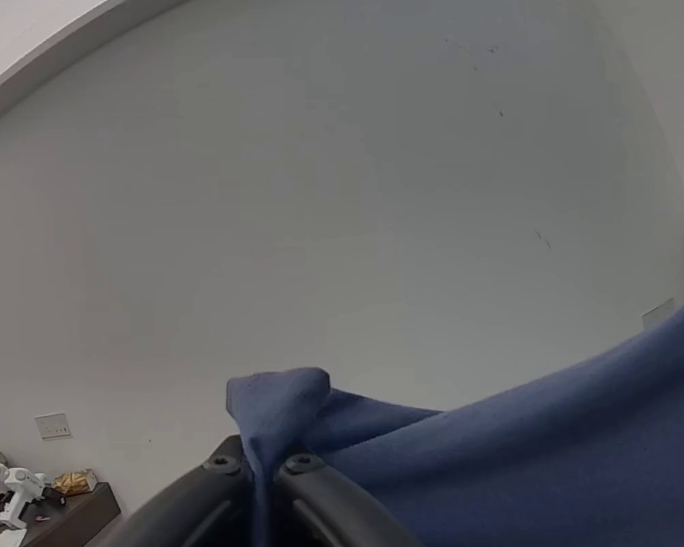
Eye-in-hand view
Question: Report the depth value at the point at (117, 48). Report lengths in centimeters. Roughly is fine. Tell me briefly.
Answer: The range from the camera to the point at (117, 48) is 111 centimeters.

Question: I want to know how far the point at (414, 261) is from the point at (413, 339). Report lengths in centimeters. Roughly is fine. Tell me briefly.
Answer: The point at (414, 261) and the point at (413, 339) sit about 22 centimeters from each other.

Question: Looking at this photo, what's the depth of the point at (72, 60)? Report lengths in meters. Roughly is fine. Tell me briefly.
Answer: The camera sees the point at (72, 60) at a depth of 1.10 meters.

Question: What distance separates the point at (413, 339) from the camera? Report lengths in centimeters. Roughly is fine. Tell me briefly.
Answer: Looking through the camera, the point at (413, 339) is about 108 centimeters away.

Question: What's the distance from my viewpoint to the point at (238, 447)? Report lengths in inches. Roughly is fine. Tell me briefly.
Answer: The point at (238, 447) lies at roughly 4 inches from the camera.

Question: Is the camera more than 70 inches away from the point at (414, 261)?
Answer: No.

